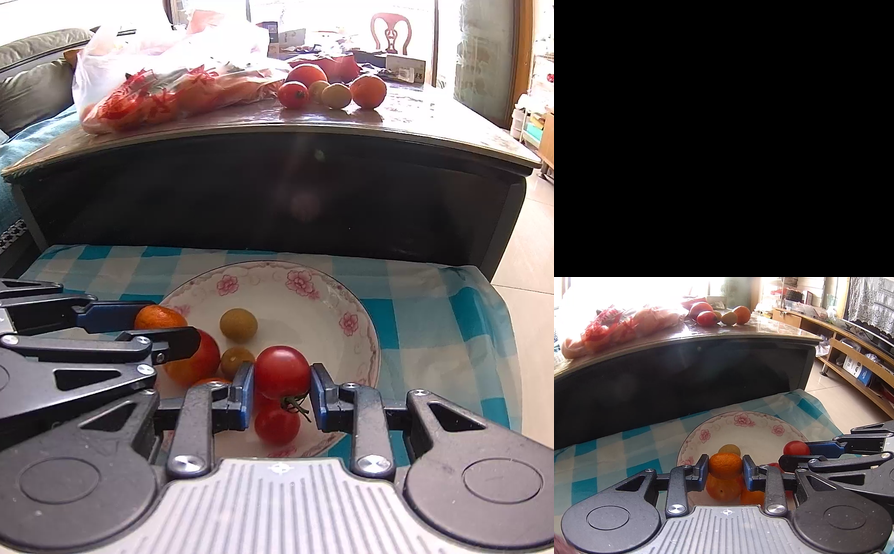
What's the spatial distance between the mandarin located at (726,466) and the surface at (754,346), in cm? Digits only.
18.9
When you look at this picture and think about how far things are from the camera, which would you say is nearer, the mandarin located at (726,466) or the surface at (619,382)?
mandarin located at (726,466)
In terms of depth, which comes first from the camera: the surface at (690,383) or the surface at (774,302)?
surface at (690,383)
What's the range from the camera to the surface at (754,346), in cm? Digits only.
24.0
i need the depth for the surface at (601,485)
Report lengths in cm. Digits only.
17.8
